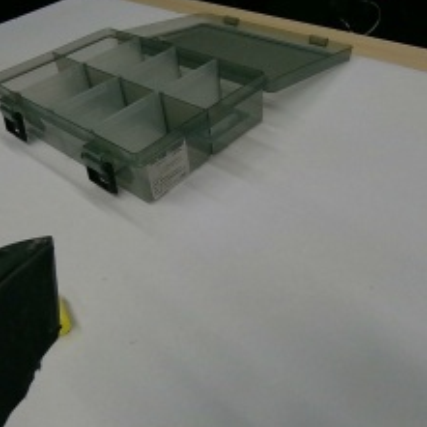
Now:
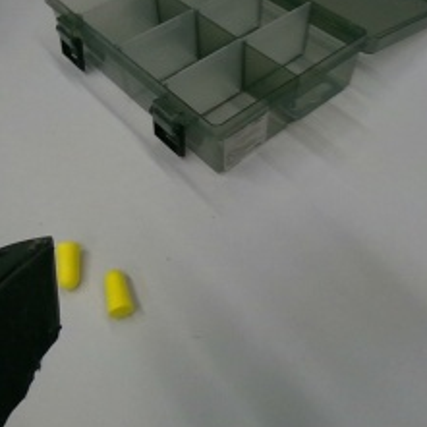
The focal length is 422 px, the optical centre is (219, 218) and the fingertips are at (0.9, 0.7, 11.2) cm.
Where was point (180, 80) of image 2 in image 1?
[106, 126]
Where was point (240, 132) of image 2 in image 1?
[162, 160]
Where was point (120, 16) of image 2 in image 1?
[56, 91]
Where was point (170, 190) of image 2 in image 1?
[106, 223]
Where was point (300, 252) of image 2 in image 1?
[230, 257]
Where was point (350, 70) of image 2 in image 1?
[259, 108]
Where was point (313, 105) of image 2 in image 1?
[230, 136]
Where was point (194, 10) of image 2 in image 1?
[117, 77]
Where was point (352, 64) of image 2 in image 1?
[259, 103]
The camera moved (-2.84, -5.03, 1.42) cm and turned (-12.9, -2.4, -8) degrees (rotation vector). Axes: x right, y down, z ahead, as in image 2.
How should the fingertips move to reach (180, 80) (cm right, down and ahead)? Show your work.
Match in image 1: (106, 126)
Lens distortion: small
With the camera's turn undone = (106, 126) rotated by (12.9, 2.4, 8) degrees = (138, 6)
Shift in y = 6 − 80 = -74 px
Pixels from centre = 6 − 218 = -212 px
Depth = (focal length × move down − pixels from centre × move ahead) ÷ shift = (422 × (-5.03) − (-212) × 1.42) ÷ (-74) = (-2122.66 − (-301.04)) ÷ (-74) = -1821.62 ÷ (-74) = 24.6 cm
Right of the camera = (x − centre x) × depth ÷ focal length = (180 − 219) × 24.6 ÷ 422 = -2.3 cm
Down from the camera = (y − centre y) × depth ÷ focal length = (80 − 218) × 24.6 ÷ 422 = -8.0 cm
From the fingertips = (right, down, depth) − fingertips = (-2.3, -8.0, 24.6) − (0.9, 0.7, 11.2) = (-3.2, -8.7, 13.4) cm
Between the fingers? no
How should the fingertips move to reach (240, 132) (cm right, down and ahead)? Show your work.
Match in image 1: (162, 160)
Lens distortion: small
With the camera's turn undone = (162, 160) rotated by (12.9, 2.4, 8) degrees = (193, 52)
Shift in y = 52 − 132 = -80 px
Pixels from centre = 52 − 218 = -166 px
Depth = (focal length × move down − pixels from centre × move ahead) ÷ shift = (422 × (-5.03) − (-166) × 1.42) ÷ (-80) = (-2122.66 − (-235.72)) ÷ (-80) = -1886.94 ÷ (-80) = 23.6 cm
Right of the camera = (x − centre x) × depth ÷ focal length = (240 − 219) × 23.6 ÷ 422 = 1.2 cm
Down from the camera = (y − centre y) × depth ÷ focal length = (132 − 218) × 23.6 ÷ 422 = -4.8 cm
From the fingertips = (right, down, depth) − fingertips = (1.2, -4.8, 23.6) − (0.9, 0.7, 11.2) = (0.3, -5.5, 12.4) cm
Between the fingers? no
